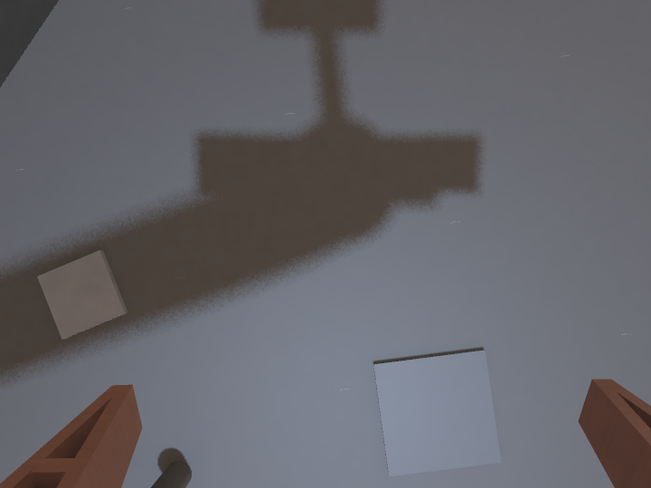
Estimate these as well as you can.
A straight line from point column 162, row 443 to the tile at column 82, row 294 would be 5.3 inches long.
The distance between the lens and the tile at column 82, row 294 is 15.0 inches.
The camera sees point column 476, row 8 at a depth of 15.1 inches.
